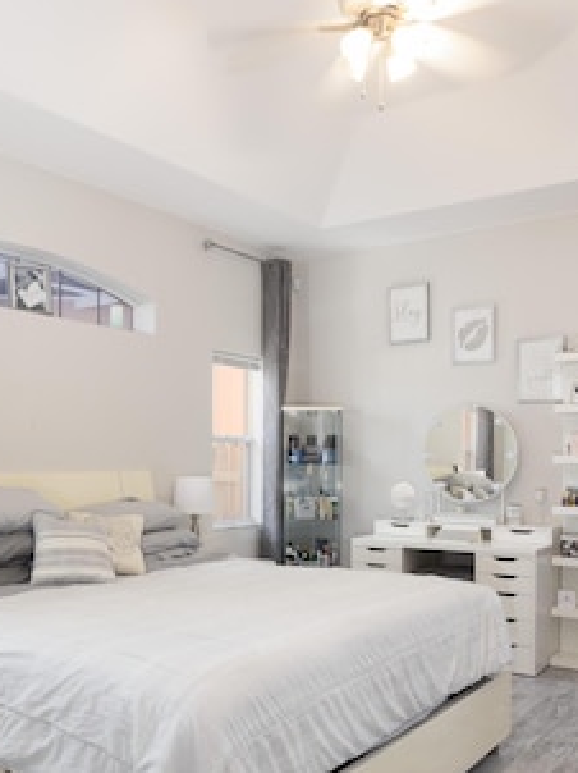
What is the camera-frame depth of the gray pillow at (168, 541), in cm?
413.7
